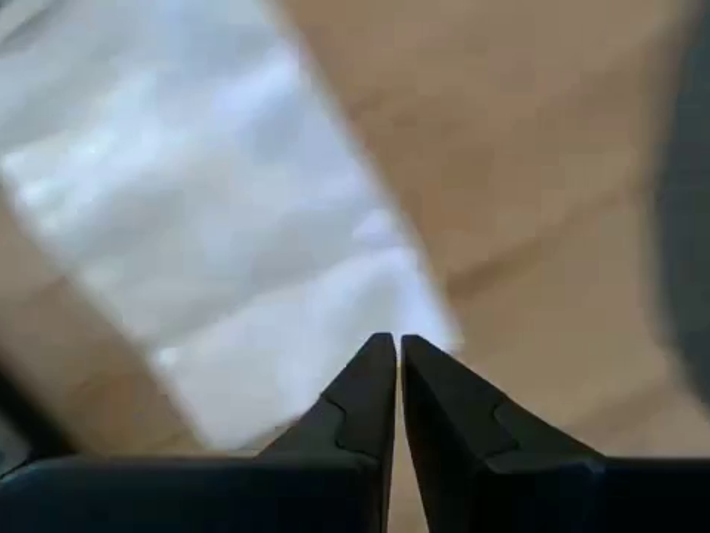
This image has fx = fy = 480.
### depth of pixel (317, 314)
205 mm

### please estimate depth for pixel (250, 256)
196 mm

### Please tell me the depth of pixel (687, 347) as seen from the camera.
211 mm

### Let me check the distance from pixel (687, 347) to pixel (317, 314).
164 mm

### How far off is pixel (18, 382) from pixel (593, 172)?
263 mm

### Depth order question: does pixel (129, 171) come after pixel (18, 382) going away from the camera? Reply YES or NO.
NO

